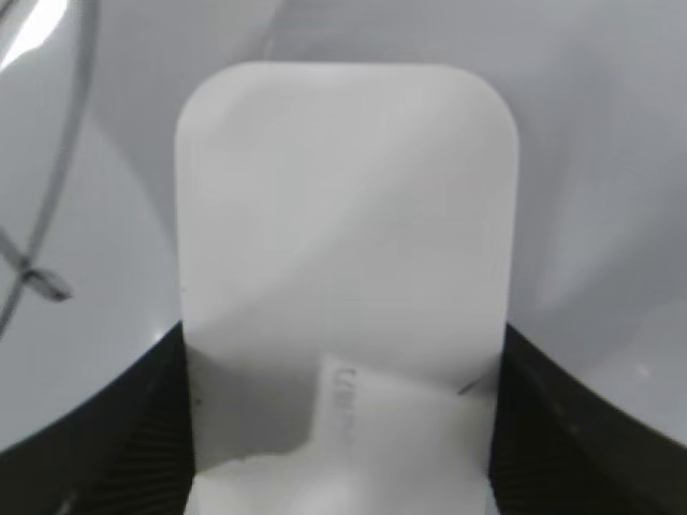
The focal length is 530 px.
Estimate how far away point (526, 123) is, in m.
0.120
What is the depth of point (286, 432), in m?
0.101
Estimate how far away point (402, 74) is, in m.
0.088
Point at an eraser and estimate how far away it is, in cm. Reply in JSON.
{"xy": [344, 236], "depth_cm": 9.3}
